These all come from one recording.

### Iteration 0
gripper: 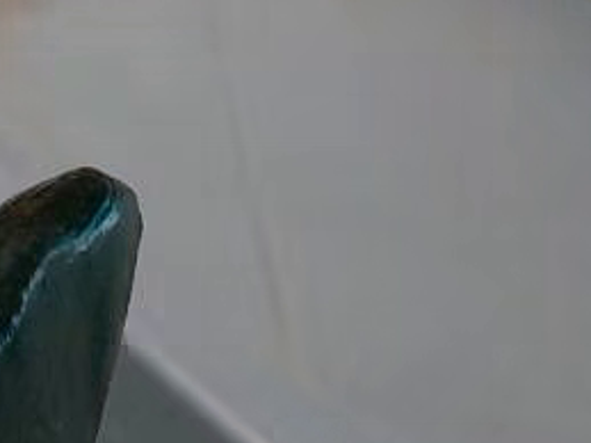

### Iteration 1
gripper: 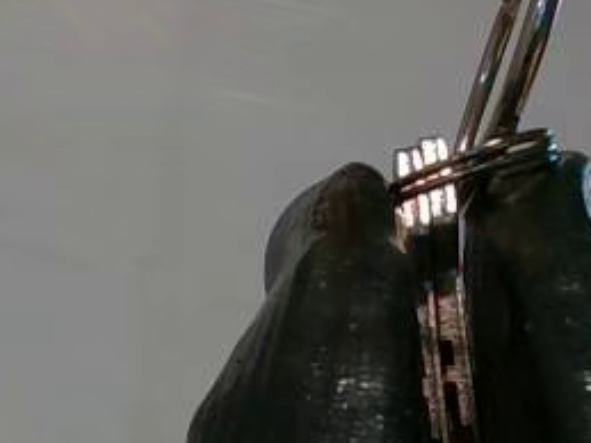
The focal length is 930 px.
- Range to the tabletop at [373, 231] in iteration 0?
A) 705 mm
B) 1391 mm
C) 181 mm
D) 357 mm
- D
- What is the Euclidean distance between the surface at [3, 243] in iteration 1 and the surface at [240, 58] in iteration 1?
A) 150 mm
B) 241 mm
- A
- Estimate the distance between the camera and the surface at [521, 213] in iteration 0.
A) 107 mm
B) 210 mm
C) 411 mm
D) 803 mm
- C
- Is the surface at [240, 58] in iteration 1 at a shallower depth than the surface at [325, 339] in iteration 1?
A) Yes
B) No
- B
